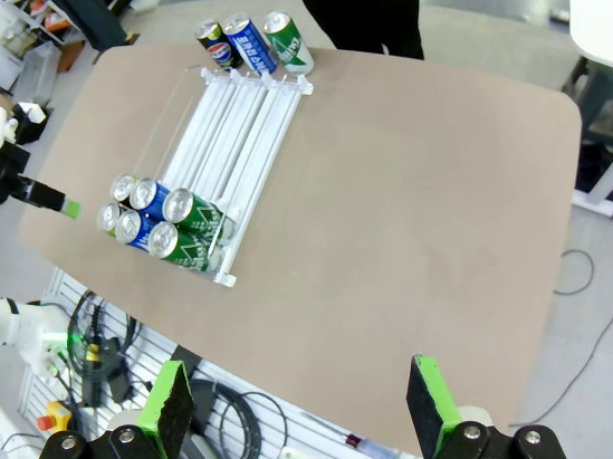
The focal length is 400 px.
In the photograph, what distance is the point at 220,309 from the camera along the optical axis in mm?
639

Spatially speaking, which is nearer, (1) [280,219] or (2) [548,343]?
(1) [280,219]

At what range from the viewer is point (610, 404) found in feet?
3.52

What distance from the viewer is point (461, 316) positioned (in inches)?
20.32

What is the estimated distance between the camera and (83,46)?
2683 mm

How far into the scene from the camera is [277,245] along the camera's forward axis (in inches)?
25.07

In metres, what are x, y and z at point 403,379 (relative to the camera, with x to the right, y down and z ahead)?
(0.132, 0.203, 0.517)

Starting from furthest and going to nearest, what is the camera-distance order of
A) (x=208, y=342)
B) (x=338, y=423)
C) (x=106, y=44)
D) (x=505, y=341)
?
(x=106, y=44) → (x=208, y=342) → (x=338, y=423) → (x=505, y=341)

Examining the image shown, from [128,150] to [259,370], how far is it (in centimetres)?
55.4

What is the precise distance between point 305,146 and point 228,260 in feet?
0.74

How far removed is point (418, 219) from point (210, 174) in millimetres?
372

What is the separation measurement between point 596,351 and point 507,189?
1.09 m

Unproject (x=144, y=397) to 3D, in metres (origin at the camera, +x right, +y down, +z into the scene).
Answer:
(-0.363, 0.372, 0.805)

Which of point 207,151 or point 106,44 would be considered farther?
point 106,44

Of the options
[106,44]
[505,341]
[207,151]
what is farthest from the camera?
[106,44]

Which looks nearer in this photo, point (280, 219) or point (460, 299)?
point (460, 299)

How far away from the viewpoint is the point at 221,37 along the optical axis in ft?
2.27

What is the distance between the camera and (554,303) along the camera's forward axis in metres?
1.26

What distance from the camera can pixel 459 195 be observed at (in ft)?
1.85

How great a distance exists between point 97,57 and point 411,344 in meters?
2.98

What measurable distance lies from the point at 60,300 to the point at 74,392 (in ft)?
0.87

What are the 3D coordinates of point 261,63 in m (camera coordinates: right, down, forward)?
(-0.083, -0.311, 0.714)

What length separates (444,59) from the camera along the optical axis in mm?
1628
